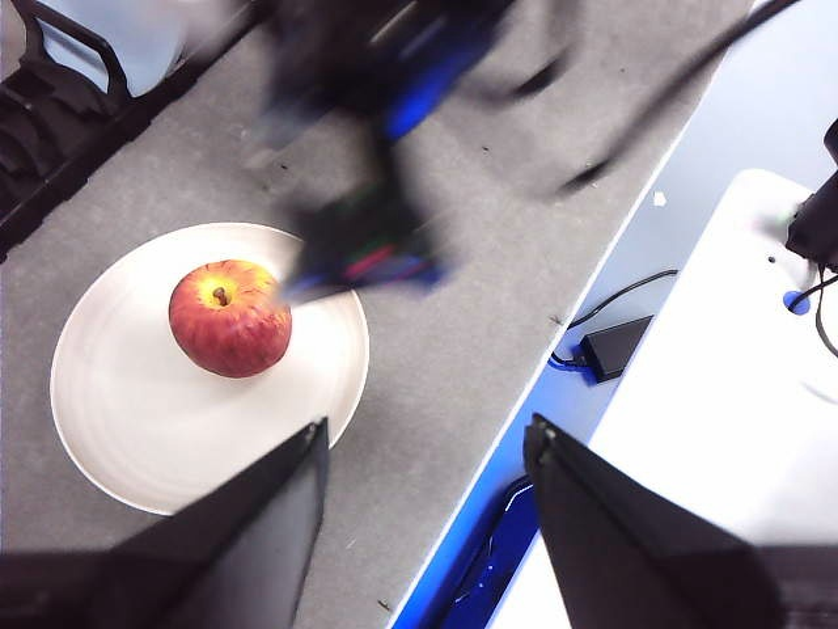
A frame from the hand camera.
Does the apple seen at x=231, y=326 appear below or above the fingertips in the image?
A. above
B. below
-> A
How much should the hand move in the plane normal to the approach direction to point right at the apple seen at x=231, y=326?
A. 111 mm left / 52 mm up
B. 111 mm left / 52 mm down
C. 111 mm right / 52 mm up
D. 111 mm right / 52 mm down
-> B
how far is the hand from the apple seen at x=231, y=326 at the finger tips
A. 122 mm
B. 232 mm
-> B
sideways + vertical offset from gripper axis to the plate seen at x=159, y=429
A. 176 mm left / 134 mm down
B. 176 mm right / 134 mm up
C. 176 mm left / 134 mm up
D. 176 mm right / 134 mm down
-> A
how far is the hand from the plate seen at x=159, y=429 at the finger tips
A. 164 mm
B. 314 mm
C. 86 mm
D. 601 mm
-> B
